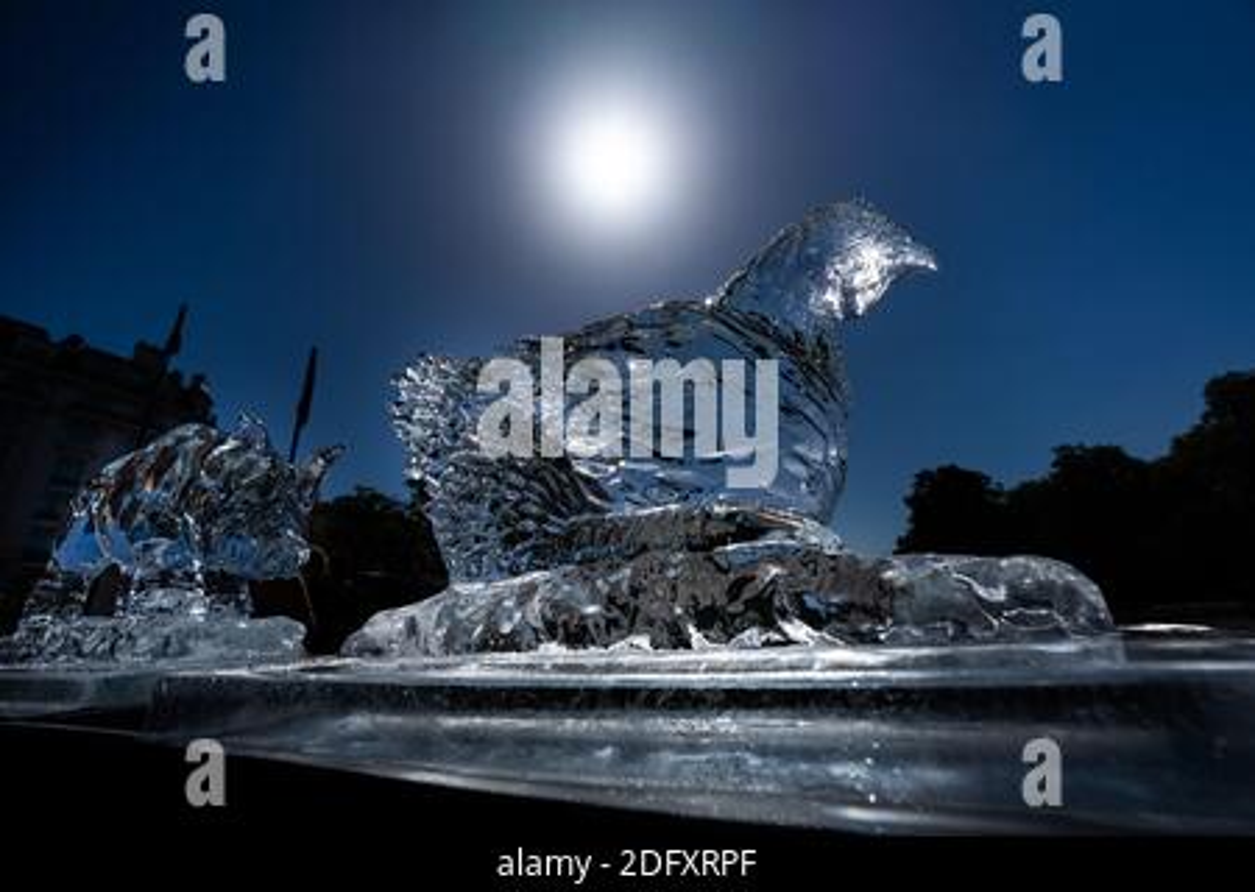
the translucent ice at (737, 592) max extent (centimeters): 48.3
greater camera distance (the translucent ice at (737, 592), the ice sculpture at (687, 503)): ice sculpture
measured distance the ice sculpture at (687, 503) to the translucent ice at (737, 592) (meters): 0.160
